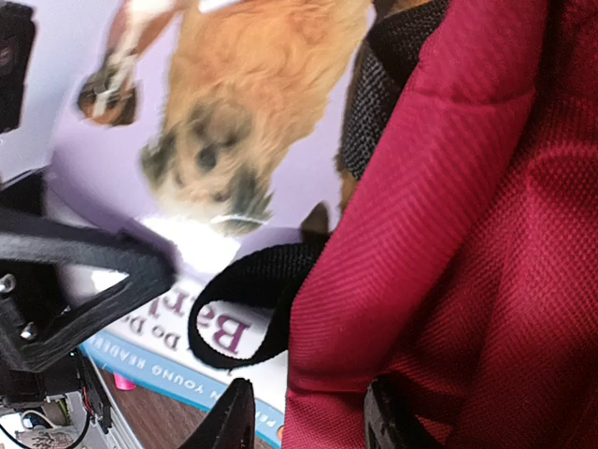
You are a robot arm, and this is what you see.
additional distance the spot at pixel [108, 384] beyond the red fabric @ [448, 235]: 0.210 meters
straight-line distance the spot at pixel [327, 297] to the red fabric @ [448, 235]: 0.031 meters
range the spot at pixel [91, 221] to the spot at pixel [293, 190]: 0.080 meters
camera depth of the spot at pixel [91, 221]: 0.102 meters
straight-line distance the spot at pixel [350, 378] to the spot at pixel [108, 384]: 0.324 meters
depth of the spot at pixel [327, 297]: 0.072 meters
